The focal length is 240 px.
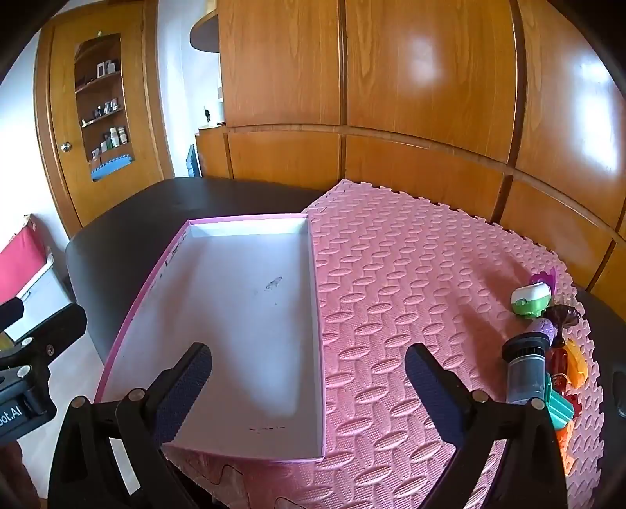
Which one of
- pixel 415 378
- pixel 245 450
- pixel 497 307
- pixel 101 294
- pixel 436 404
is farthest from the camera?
pixel 101 294

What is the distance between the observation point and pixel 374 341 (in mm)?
216

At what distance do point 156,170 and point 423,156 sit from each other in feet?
6.31

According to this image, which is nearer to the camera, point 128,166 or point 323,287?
point 323,287

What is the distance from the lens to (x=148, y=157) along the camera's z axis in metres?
1.42

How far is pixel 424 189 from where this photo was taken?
46.5cm

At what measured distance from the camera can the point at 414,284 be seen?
0.27 metres

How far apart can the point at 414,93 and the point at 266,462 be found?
590 mm

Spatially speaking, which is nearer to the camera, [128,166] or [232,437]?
[232,437]

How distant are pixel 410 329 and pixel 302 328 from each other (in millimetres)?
109

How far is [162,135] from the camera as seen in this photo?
4.670 ft

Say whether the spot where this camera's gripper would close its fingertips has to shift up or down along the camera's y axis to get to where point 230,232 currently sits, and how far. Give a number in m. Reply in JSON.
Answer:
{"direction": "up", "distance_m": 0.097}

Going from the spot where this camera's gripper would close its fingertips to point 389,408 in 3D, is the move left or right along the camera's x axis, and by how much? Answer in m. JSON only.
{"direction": "right", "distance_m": 0.064}

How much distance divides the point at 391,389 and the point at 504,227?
18.79 inches

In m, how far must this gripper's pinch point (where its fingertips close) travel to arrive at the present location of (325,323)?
0.10

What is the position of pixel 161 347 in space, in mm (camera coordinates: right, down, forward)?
(-145, 74, 199)

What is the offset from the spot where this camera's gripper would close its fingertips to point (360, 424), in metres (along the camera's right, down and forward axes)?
(0.039, 0.079, 0.026)

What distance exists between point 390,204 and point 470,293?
0.24 metres

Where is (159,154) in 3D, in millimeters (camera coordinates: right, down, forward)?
(-1189, -943, 1481)

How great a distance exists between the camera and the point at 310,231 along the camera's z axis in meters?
0.31

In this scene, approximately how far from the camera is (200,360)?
9.6cm

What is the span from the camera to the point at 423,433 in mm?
144

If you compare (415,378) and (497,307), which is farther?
(497,307)

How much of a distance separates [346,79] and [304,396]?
56.6 centimetres

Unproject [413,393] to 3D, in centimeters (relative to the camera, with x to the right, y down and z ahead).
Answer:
(8.9, 10.2, 17.2)

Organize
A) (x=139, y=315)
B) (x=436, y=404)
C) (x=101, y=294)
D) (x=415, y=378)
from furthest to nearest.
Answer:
(x=101, y=294) > (x=139, y=315) > (x=415, y=378) > (x=436, y=404)

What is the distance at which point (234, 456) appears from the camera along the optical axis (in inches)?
5.14
